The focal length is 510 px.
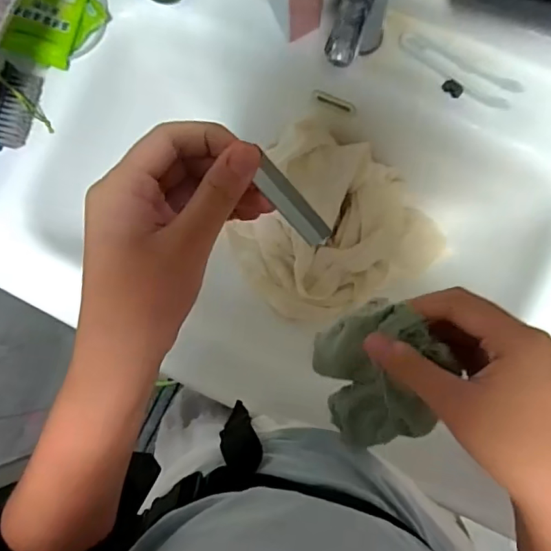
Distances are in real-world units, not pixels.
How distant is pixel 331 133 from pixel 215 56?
0.170 metres

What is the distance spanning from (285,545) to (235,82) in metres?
0.539

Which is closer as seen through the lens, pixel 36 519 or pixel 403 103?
pixel 36 519

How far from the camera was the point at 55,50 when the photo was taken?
2.009 feet

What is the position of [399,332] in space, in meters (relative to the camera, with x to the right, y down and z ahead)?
(0.064, 0.030, 0.272)

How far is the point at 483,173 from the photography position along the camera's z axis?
2.032ft

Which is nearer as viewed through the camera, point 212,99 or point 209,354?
point 209,354

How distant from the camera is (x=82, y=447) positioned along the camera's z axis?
233 mm

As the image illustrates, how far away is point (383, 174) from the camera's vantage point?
0.674 meters

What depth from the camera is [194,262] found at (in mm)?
222

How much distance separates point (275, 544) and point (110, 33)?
60.0 cm

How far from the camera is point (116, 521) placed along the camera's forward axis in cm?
28.8

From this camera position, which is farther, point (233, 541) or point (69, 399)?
point (233, 541)

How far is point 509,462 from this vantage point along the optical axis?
0.821 ft

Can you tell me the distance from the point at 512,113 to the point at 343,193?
19.5 cm

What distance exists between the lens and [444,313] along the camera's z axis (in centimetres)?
27.1

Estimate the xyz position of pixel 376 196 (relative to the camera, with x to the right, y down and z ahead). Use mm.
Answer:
(119, -93, 633)

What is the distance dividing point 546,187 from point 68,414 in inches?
21.50

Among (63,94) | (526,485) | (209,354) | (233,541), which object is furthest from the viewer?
(63,94)

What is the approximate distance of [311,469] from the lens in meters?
0.391

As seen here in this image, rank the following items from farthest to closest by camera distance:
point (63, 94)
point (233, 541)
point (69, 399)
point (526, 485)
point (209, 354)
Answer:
point (63, 94) → point (209, 354) → point (233, 541) → point (526, 485) → point (69, 399)

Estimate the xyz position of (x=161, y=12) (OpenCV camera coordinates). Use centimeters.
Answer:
(-13.9, -31.4, 63.3)

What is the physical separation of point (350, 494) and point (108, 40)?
57.6 cm
